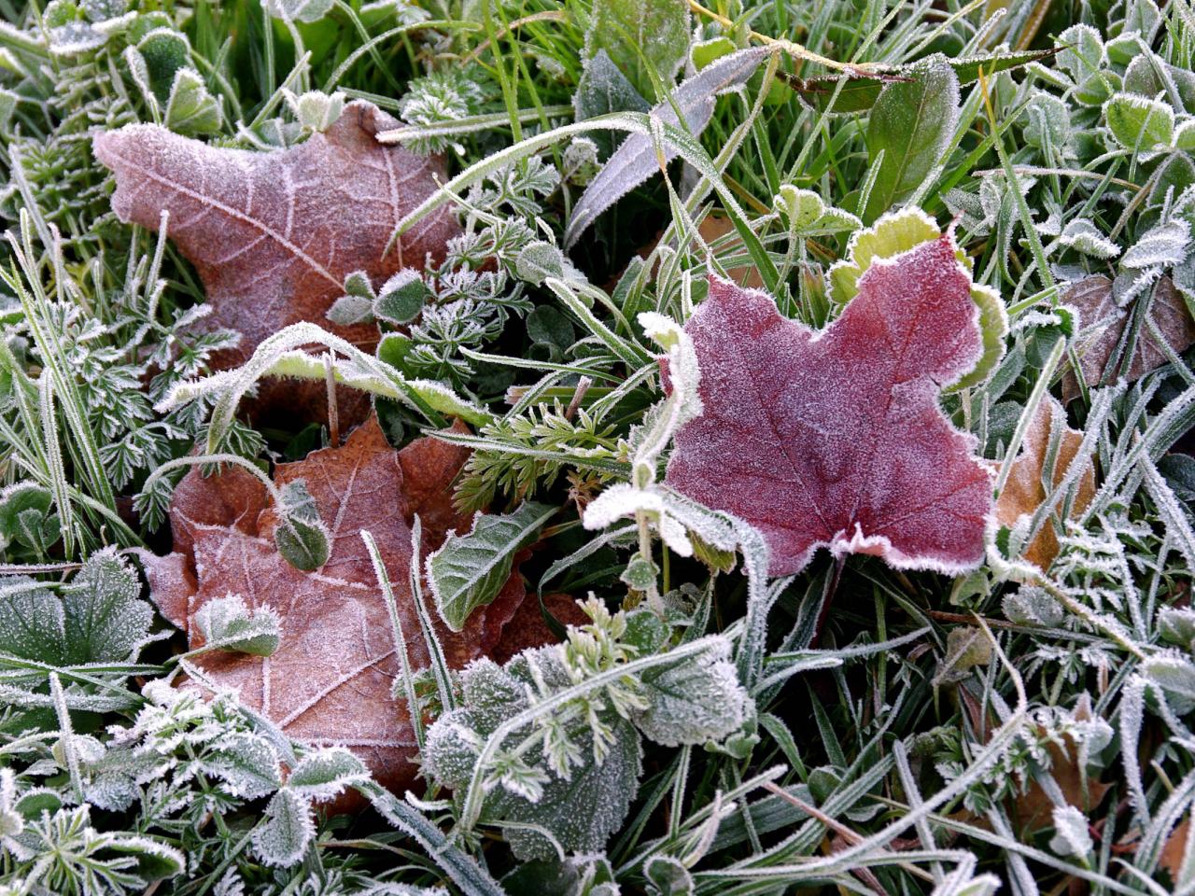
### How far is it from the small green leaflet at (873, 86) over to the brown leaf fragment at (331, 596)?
approx. 19.4 cm

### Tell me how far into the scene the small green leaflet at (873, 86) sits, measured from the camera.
approx. 37.9 cm

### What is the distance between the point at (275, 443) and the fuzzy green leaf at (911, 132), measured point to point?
approx. 19.0 cm

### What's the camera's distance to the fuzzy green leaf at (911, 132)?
approx. 36.9 cm

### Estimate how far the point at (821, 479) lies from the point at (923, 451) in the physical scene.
approx. 2.4 cm

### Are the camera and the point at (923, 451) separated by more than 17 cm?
yes

